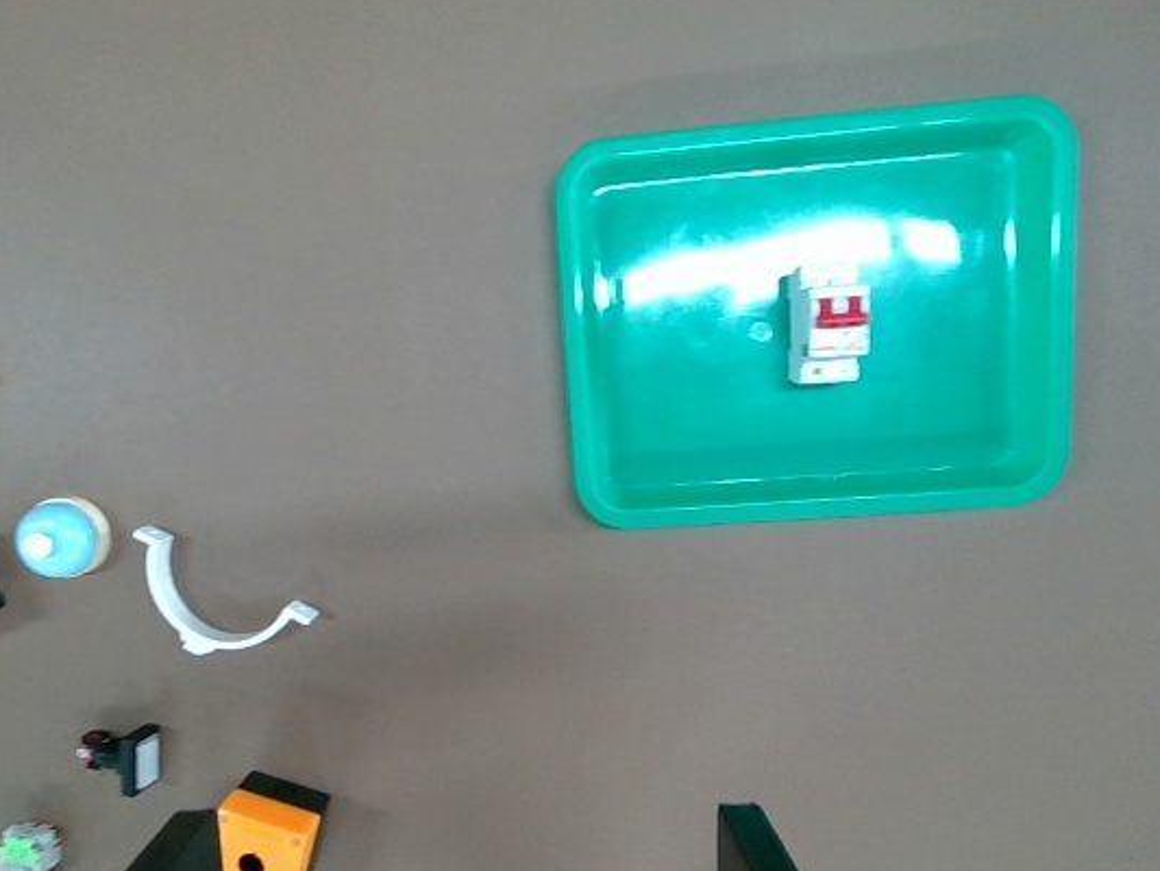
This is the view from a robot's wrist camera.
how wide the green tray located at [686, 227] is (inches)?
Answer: About 13.1 inches.
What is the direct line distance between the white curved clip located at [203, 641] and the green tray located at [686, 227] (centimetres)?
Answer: About 47.6 centimetres.
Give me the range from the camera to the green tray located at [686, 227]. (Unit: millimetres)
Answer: About 584 millimetres.
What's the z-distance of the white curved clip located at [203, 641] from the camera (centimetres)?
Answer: About 65.6 centimetres.
